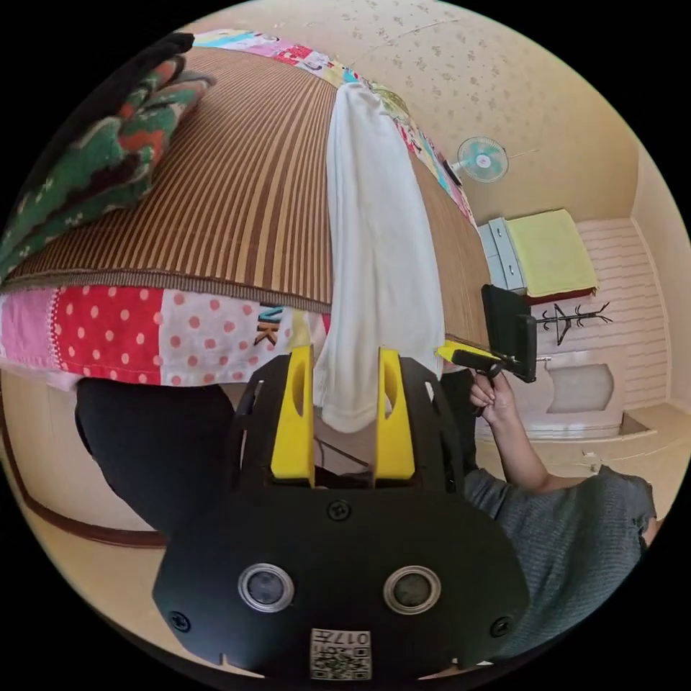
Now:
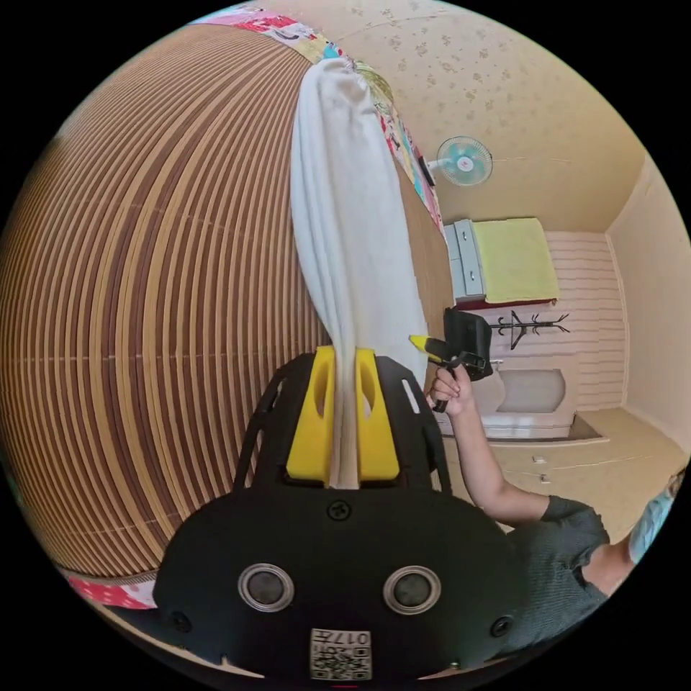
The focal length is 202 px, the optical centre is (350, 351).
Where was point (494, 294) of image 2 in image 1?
[535, 287]
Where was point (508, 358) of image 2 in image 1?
[555, 355]
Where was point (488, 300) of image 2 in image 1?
[530, 294]
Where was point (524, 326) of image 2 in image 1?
[568, 319]
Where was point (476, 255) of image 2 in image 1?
[512, 251]
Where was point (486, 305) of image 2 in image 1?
[528, 299]
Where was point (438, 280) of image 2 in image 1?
[475, 268]
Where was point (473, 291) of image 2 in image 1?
[514, 286]
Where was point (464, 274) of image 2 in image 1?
[504, 270]
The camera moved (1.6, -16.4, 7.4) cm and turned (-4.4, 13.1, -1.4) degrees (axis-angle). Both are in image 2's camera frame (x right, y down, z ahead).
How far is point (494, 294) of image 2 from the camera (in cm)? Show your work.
Match in image 1: (535, 287)
Lens distortion: too large to triangulate
Estimated depth ≈ 227.2 cm
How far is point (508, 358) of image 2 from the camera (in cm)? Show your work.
Match in image 1: (555, 355)
Lens distortion: too large to triangulate
Estimated depth ≈ 252.1 cm
